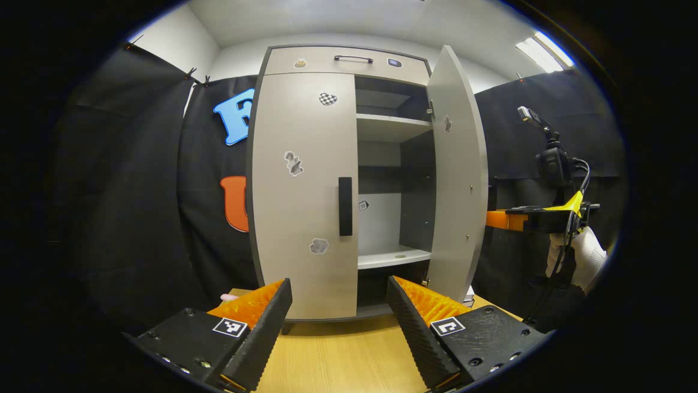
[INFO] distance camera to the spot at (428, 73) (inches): 18.6
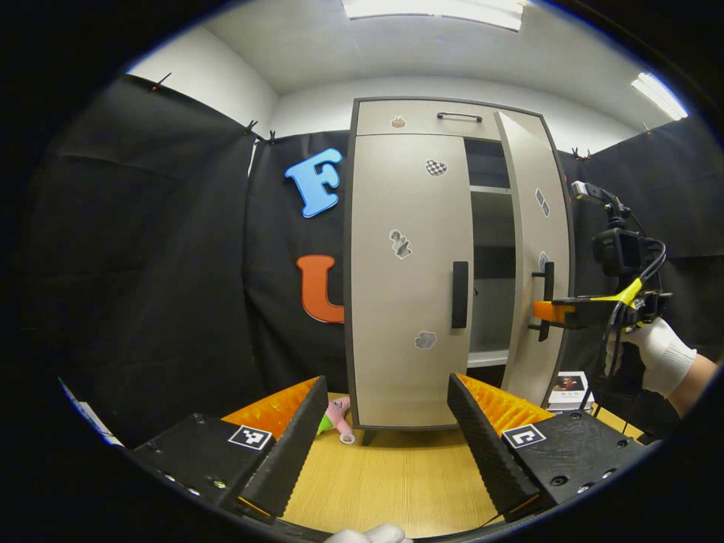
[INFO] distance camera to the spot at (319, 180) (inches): 37.4
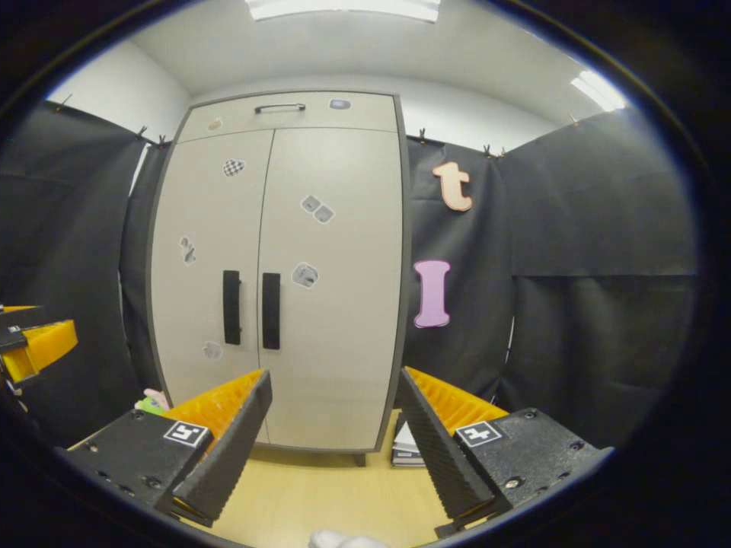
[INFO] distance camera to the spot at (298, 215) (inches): 16.0
